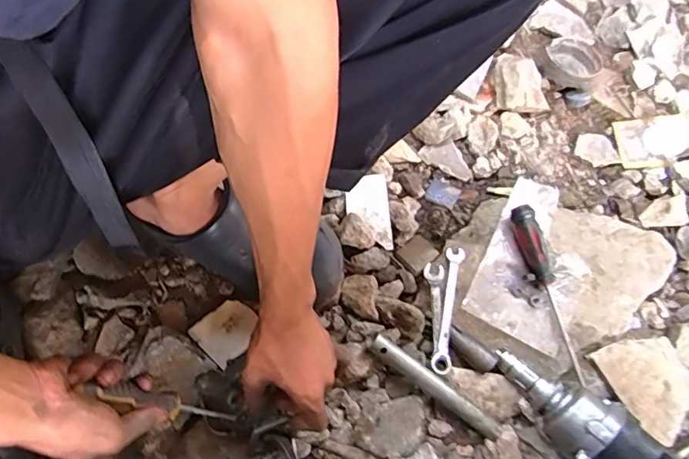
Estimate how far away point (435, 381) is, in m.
0.559
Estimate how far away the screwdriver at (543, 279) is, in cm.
60.2
